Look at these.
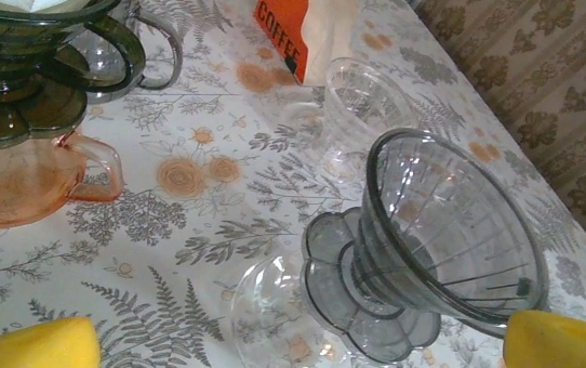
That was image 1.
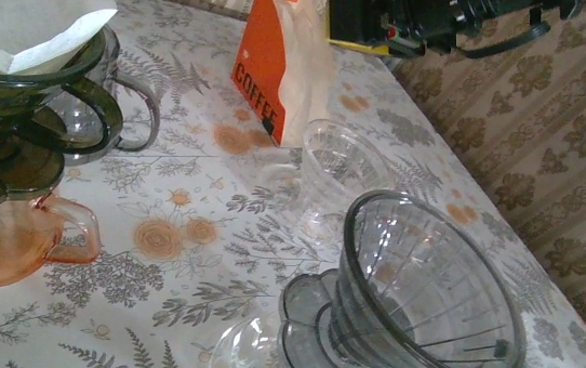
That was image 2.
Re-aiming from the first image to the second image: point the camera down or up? Up.
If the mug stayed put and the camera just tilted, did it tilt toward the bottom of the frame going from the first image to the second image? No.
